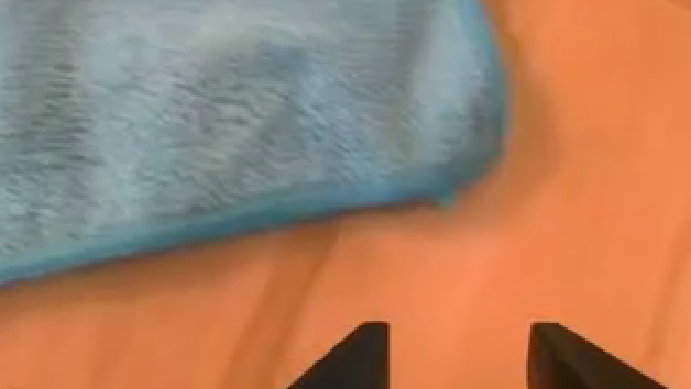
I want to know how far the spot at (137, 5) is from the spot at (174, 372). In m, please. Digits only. 0.085
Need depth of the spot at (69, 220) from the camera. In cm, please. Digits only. 16.1
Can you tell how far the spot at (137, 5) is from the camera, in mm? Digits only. 174
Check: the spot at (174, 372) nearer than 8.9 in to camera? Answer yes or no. Yes.
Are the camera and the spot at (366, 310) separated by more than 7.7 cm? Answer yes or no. Yes.
